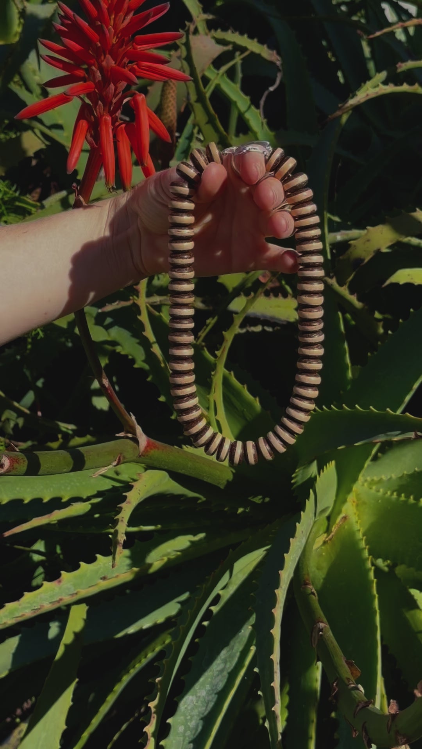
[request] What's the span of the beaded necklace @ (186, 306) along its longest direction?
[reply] 0.233 metres
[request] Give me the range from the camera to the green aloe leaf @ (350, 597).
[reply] 0.796 metres
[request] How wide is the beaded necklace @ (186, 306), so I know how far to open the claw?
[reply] 0.111 metres
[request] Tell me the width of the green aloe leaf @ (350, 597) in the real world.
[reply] 0.049 metres
